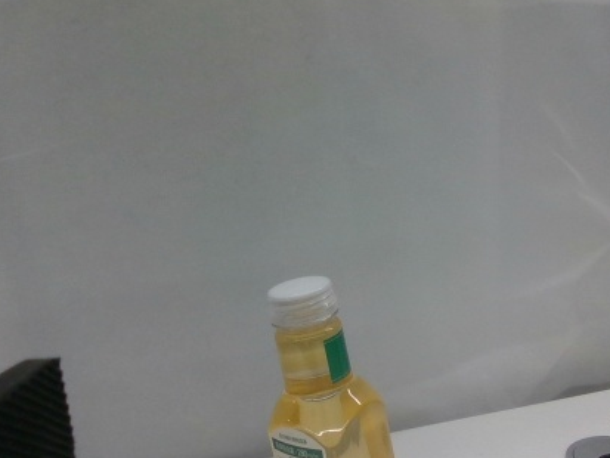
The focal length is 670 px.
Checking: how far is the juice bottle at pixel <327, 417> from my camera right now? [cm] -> 36 cm
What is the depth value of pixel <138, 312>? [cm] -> 59 cm
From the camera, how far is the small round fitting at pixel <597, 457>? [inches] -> 20 in
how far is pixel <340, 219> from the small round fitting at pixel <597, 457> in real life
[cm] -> 27 cm
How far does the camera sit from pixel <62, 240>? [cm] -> 57 cm
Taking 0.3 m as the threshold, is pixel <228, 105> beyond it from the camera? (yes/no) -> yes
